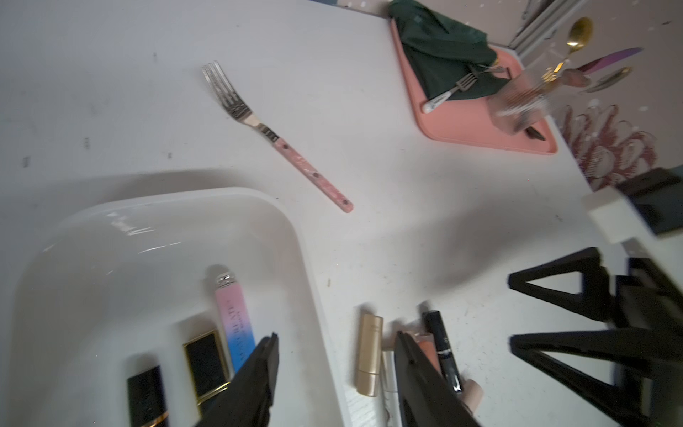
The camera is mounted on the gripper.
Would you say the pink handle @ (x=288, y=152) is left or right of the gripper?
left
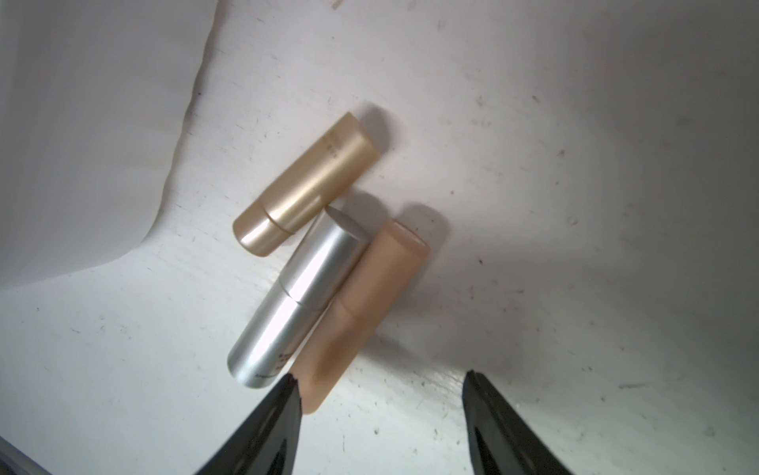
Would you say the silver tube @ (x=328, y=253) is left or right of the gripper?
left
